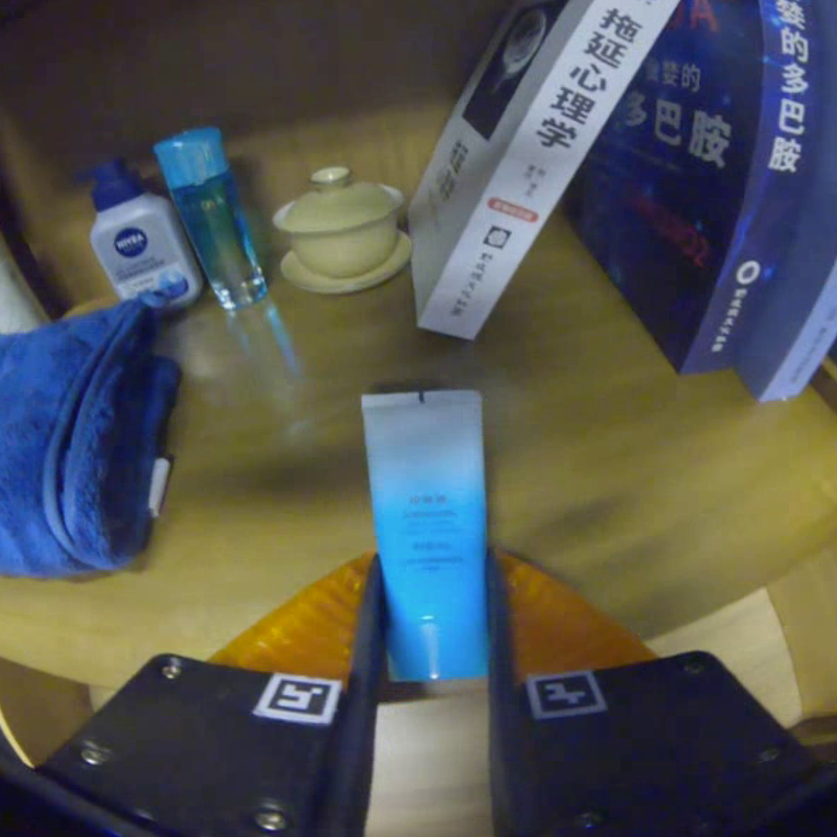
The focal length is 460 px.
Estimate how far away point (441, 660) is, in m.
0.124
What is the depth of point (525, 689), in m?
0.065
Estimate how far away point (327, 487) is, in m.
0.187
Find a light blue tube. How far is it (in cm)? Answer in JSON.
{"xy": [425, 442], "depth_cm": 14.0}
